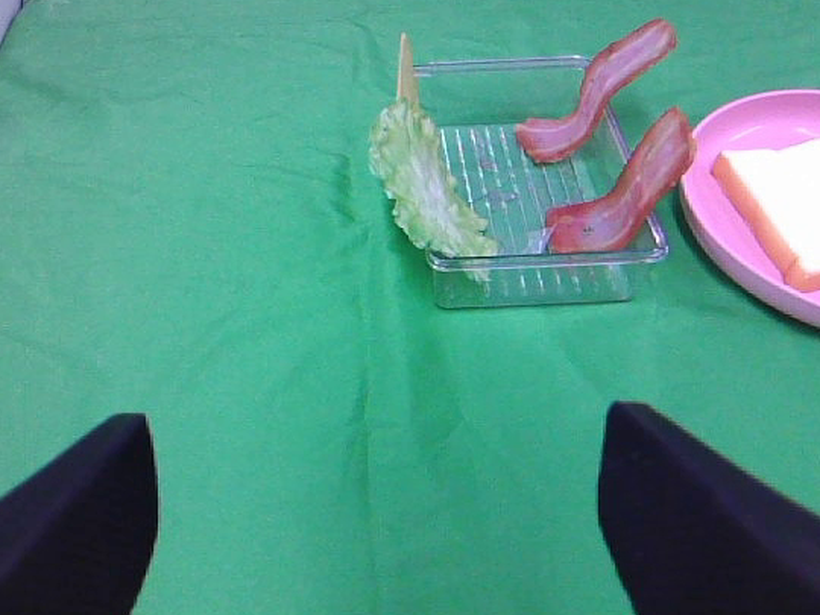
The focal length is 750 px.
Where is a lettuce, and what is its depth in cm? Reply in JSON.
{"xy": [435, 219], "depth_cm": 42.5}
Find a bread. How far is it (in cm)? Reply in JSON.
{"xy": [796, 193], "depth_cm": 47.3}
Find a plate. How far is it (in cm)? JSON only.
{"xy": [773, 120], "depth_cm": 53.6}
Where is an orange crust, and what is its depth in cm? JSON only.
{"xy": [804, 280], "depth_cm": 44.1}
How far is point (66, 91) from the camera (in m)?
0.600
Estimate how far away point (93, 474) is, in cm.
9.6
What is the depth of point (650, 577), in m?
0.104
